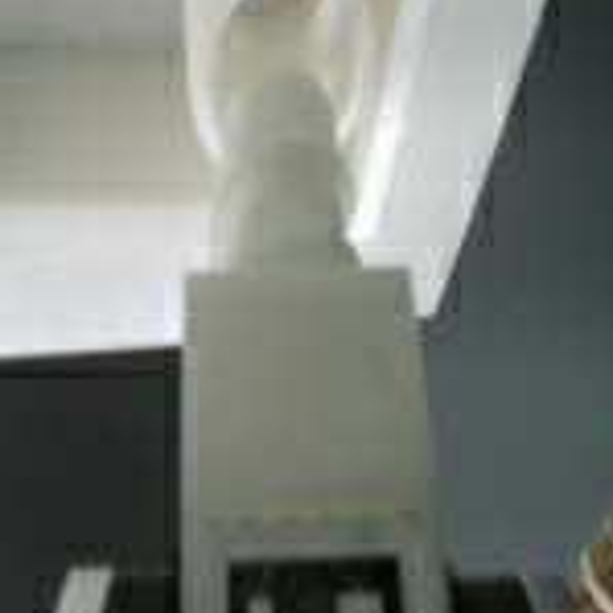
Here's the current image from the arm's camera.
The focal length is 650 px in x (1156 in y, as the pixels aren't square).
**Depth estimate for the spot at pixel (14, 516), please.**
About 8.7 inches

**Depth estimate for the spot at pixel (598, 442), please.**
About 10.8 inches

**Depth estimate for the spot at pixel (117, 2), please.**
About 5.1 inches

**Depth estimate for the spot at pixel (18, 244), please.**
About 4.7 inches

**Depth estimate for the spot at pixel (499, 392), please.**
About 9.4 inches

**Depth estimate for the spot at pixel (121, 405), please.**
About 8.0 inches

